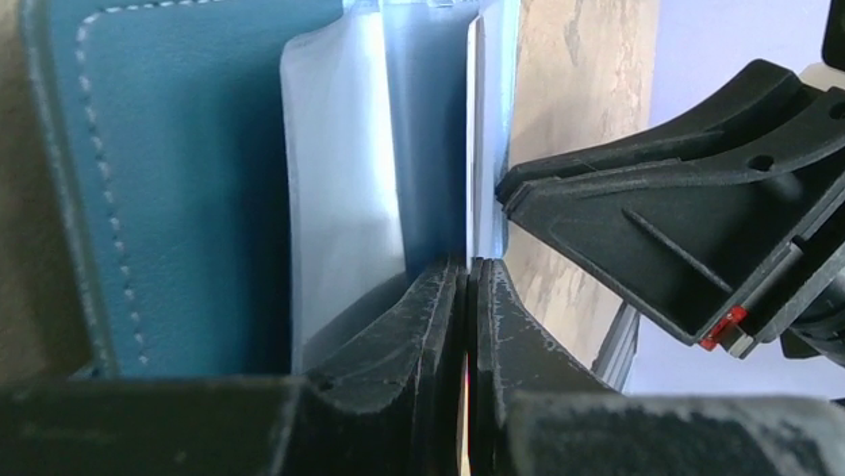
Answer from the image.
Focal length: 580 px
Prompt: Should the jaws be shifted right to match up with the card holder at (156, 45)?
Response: no

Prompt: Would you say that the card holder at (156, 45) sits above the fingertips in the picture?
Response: yes

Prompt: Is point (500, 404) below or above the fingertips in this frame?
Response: below

